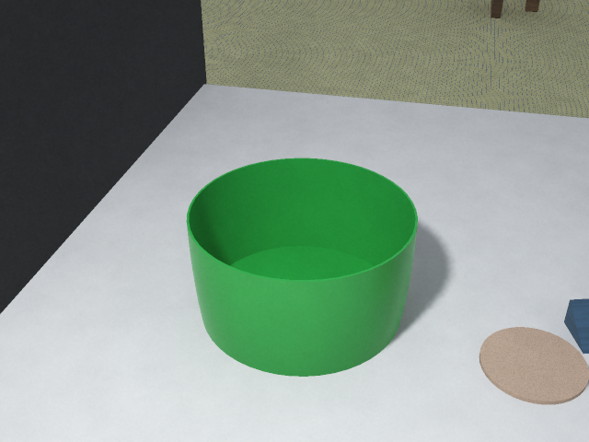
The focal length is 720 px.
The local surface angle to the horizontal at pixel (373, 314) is 87°.
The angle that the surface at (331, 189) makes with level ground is 88°.
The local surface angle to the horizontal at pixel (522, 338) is 0°.
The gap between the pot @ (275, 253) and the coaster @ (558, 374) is 3.0 inches.
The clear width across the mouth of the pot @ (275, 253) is 8.2 inches.
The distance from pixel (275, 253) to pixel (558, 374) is 12.4 inches.
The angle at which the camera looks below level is 33°.
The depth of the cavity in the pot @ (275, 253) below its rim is 4.2 inches.
